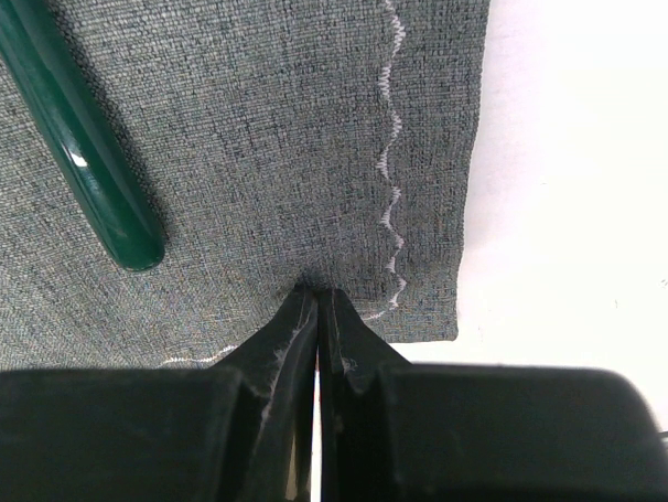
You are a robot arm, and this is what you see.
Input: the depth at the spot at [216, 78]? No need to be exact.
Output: around 10 cm
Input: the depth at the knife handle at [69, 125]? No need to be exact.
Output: around 10 cm
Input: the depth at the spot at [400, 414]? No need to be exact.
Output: around 3 cm
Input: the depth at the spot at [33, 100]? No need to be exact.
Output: around 9 cm
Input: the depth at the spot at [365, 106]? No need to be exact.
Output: around 11 cm
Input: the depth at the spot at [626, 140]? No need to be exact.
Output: around 13 cm
